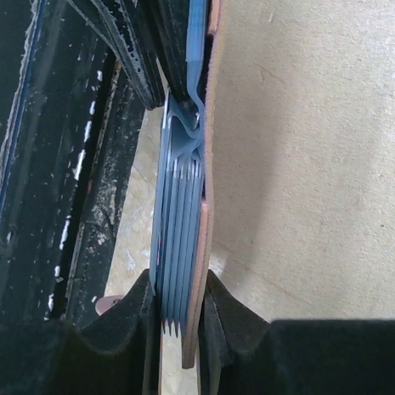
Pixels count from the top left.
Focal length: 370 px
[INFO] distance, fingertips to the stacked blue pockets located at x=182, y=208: 5 centimeters
